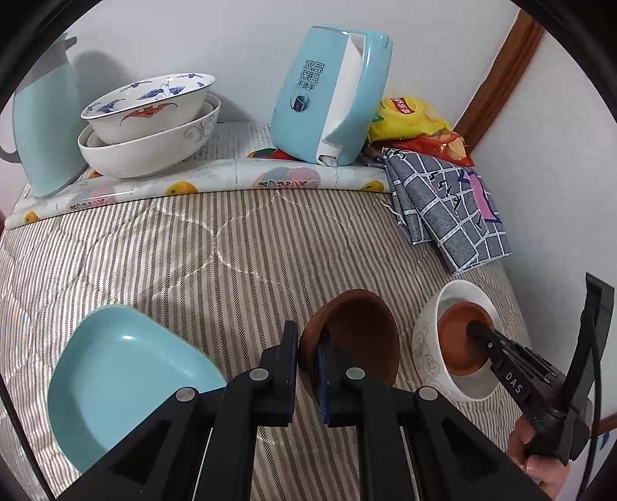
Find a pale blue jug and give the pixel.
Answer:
(46, 131)

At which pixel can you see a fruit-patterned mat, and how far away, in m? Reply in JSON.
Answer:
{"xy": [216, 181], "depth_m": 0.239}

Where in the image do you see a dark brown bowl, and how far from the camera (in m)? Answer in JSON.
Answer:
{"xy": [355, 332], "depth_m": 0.135}

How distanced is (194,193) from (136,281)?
0.118 metres

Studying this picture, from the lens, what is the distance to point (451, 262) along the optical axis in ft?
0.834

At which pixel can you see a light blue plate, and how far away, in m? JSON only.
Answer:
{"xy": [123, 382], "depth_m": 0.127}

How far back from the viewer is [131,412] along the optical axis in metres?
0.117

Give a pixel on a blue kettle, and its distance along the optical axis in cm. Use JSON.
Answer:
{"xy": [332, 96], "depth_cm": 22.4}

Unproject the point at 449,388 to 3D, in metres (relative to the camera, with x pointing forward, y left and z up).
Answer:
(0.149, -0.118, -0.098)

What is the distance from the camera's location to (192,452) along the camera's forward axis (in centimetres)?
4.9

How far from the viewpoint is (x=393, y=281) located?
255 mm

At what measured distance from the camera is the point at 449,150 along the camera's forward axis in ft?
1.063

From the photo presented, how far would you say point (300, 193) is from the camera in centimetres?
28.5

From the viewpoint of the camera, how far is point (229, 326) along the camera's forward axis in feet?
0.612

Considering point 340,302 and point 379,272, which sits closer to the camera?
point 340,302

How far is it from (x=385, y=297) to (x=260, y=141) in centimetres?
28.7

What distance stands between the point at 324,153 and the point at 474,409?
1.256 feet

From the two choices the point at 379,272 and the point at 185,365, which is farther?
the point at 379,272

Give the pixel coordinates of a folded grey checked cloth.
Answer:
(447, 208)

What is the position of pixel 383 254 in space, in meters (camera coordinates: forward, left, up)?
(0.272, -0.094, 0.016)

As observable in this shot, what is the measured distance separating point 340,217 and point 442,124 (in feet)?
0.958

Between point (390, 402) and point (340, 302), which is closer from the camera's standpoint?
point (390, 402)

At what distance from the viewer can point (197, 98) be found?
194 mm
